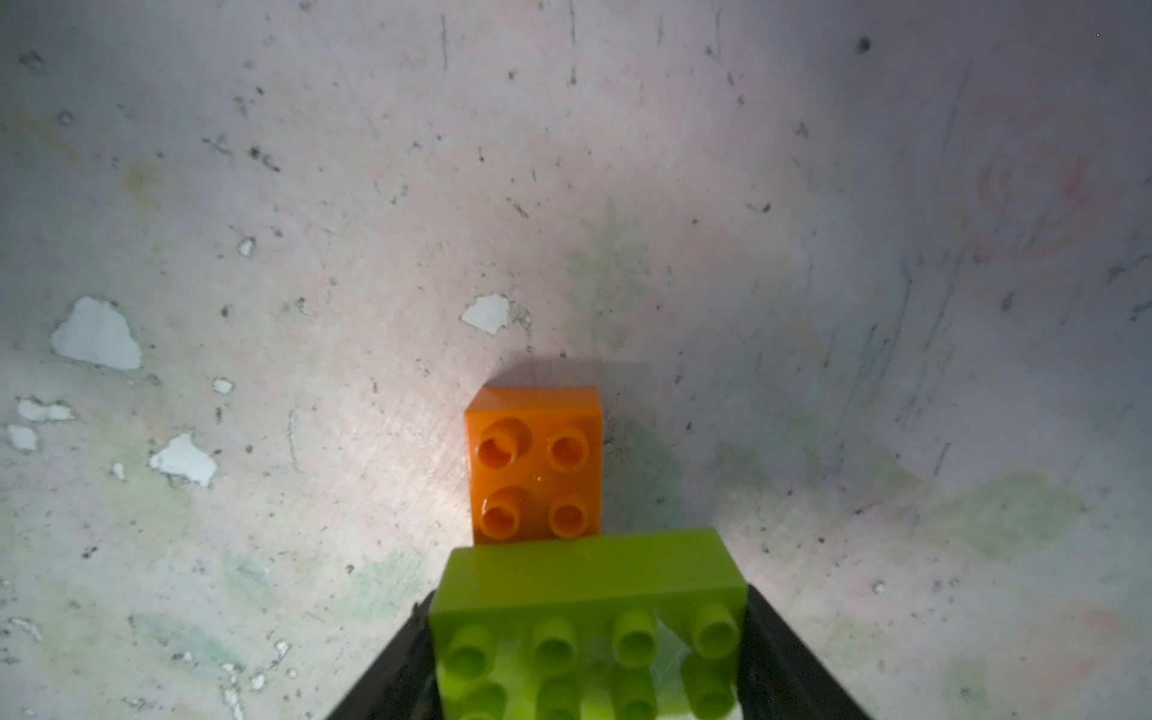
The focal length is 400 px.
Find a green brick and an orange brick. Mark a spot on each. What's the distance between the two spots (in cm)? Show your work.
Green brick: at (590, 628), depth ≈ 7.5 cm
Orange brick: at (534, 431), depth ≈ 8.4 cm
Difference across the image ≈ 3.5 cm
Depth difference = 8.4 - 7.5 = 0.9 cm
Straight-line distance = sqrt(difference across the image^2 + depth difference^2) = sqrt(3.5^2 + 0.9^2) = 3.6 cm
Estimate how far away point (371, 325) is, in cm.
10.6
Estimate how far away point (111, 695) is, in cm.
13.0
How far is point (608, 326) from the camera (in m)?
0.108
